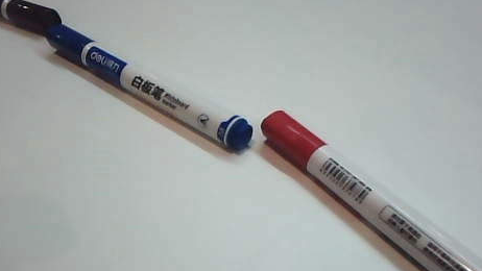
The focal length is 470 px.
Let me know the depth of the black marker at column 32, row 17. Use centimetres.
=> 29.9 centimetres
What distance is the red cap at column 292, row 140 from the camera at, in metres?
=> 0.218 metres
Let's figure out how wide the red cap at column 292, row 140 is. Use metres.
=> 0.016 metres
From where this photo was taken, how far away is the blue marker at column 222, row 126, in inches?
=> 8.8 inches
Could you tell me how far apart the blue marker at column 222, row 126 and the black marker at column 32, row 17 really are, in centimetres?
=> 16.2 centimetres
